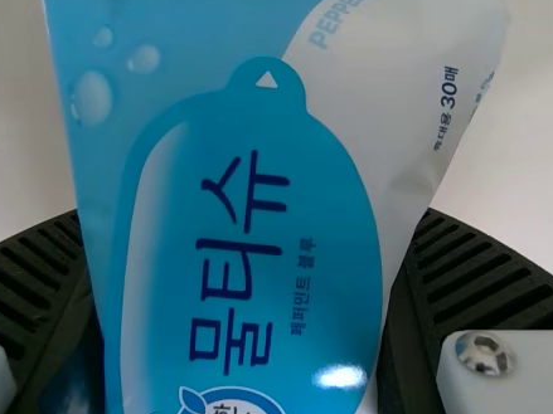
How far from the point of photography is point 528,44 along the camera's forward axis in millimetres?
145

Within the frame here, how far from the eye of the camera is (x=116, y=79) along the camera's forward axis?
0.07m

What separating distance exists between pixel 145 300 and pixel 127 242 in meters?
0.01

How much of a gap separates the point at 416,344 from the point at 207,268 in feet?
0.12

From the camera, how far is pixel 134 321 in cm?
8.3

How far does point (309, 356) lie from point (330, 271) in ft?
0.05

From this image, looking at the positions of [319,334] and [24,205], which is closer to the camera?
[319,334]

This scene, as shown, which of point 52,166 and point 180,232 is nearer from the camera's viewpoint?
point 180,232

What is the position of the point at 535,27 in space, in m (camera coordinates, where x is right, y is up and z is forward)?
(0.079, 0.054, 0.142)

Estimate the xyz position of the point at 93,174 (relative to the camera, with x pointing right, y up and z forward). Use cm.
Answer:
(-2.9, 0.5, 7.9)

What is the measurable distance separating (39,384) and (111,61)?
0.157 feet

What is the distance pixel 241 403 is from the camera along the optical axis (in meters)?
0.09

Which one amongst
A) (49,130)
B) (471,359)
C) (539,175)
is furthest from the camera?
(539,175)

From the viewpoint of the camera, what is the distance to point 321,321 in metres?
0.09

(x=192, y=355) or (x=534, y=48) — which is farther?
(x=534, y=48)

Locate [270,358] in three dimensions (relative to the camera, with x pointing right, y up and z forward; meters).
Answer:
(-0.001, -0.025, 0.085)

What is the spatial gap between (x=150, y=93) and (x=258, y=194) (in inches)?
0.91

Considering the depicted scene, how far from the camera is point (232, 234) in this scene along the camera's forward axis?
8.0 cm

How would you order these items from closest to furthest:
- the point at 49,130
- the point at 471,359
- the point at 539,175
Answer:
the point at 471,359
the point at 49,130
the point at 539,175

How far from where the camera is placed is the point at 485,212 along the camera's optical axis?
0.18m

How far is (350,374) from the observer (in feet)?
0.29

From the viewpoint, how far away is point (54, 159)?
14.4 centimetres
